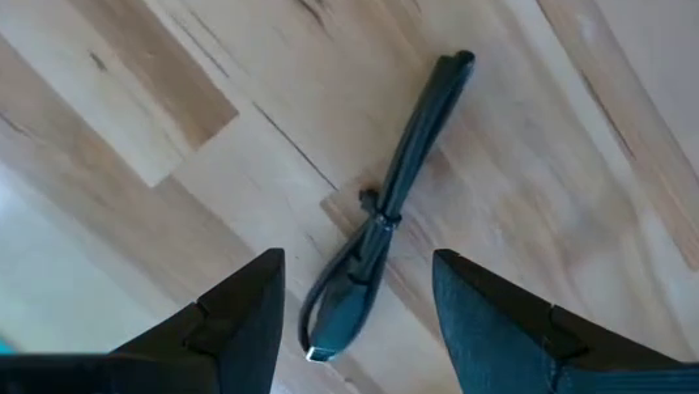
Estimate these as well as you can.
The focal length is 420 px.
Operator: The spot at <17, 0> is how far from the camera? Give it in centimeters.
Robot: 12.6
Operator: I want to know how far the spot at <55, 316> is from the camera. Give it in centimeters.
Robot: 17.2
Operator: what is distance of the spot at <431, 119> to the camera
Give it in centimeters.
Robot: 12.8
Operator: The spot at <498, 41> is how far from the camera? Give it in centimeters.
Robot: 12.5
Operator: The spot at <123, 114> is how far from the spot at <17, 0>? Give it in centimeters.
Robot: 4.5
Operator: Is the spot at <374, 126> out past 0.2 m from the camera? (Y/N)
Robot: N
